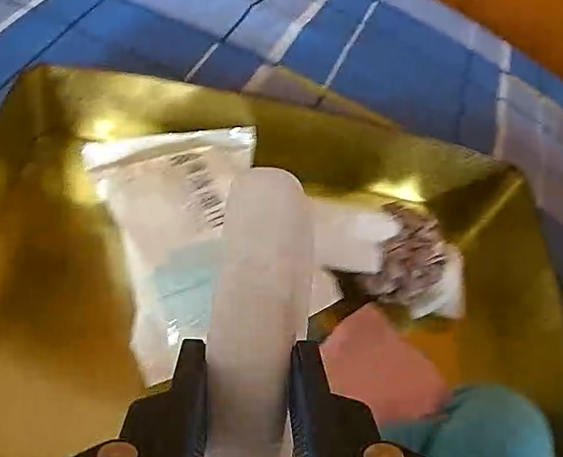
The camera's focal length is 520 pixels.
Q: If I'm looking through this camera, how far away is the spot at (364, 188) in inches?
A: about 11.5 inches
Q: which is deeper the spot at (195, 324) or the spot at (293, 310)
A: the spot at (195, 324)
Q: I'm trying to figure out if the spot at (339, 235) or the spot at (275, 341) is closer to the camera. Which?
A: the spot at (275, 341)
Q: Please report the distance between the lens and the spot at (78, 278). Measure in inches.
A: about 8.9 inches
Q: What is the depth value of the spot at (241, 393) in inches?
A: about 4.5 inches
